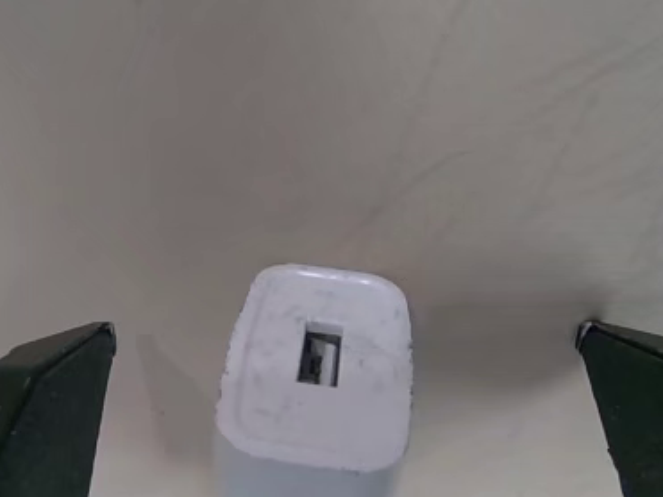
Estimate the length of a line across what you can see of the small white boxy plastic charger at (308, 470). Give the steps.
Real span ~ 2.0 cm
Edges: (218, 455), (392, 485)
Apparent span = sqrt((392 - 218)**2 + (485 - 455)**2) = 177 px
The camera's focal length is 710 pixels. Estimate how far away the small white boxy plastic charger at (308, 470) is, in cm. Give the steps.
Distance from the camera = focal length * real span / apparent span = 710 * 2.0 / 177 = 8.0 cm
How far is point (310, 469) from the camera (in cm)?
7.8
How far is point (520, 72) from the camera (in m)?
0.083
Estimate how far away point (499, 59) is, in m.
0.082
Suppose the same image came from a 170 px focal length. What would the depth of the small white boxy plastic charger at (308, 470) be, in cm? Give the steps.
Distance from the camera = focal length * real span / apparent span = 170 * 2.0 / 177 = 1.9 cm
